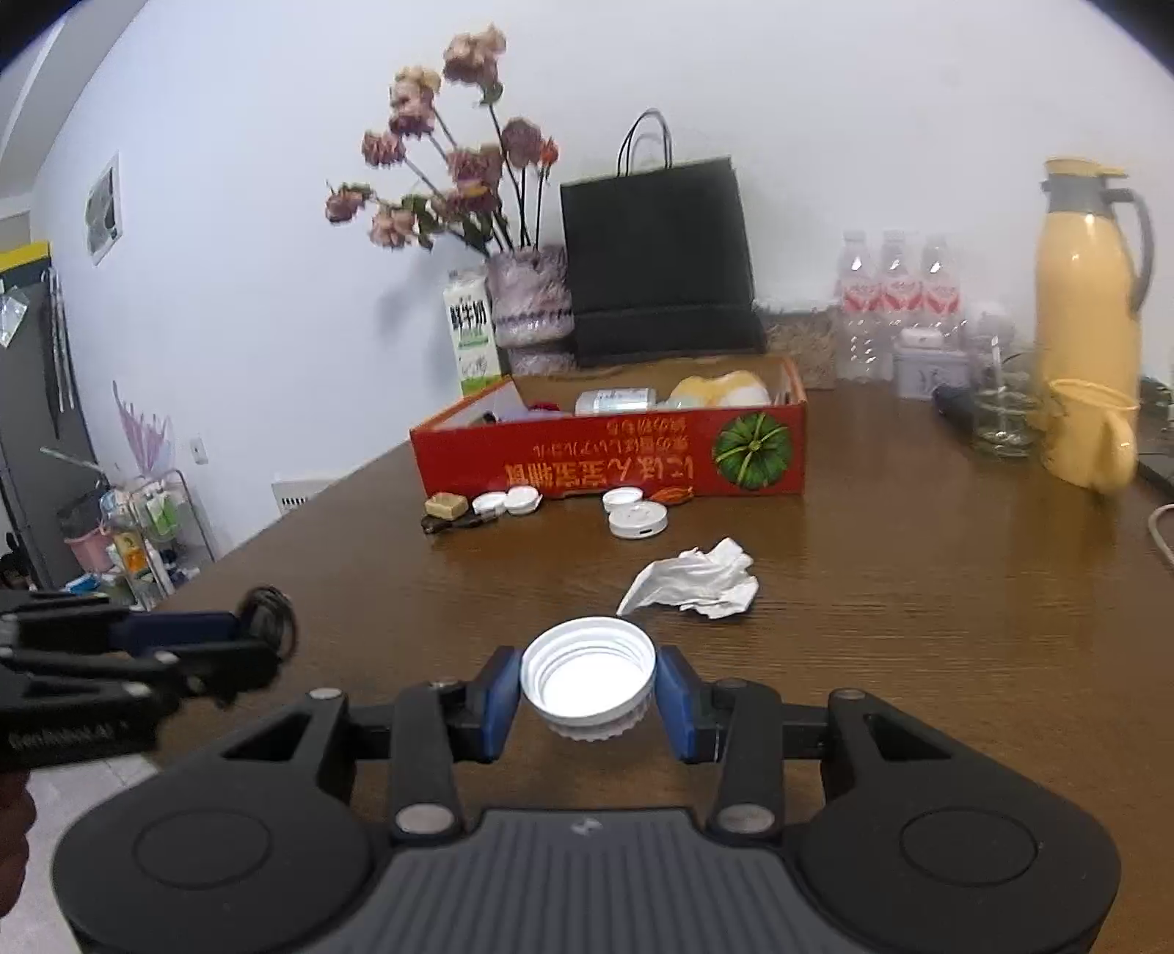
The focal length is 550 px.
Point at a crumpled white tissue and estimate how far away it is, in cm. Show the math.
Position in the image: (698, 583)
Opposite edges: (615, 613), (750, 570)
Apparent size = √((750 − 615)² + (613 − 570)²) = 142 px
Real size ≈ 7.2 cm
Depth = focal length × real size / apparent size = 550 × 7.2 / 142 = 27.9 cm
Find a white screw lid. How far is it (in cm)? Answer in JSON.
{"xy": [587, 678], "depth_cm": 14.0}
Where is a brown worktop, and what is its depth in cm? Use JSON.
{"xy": [880, 587], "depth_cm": 27.4}
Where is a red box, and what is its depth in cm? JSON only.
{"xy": [608, 458], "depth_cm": 41.8}
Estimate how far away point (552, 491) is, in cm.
44.8
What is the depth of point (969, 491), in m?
0.356
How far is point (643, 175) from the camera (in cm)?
62.0
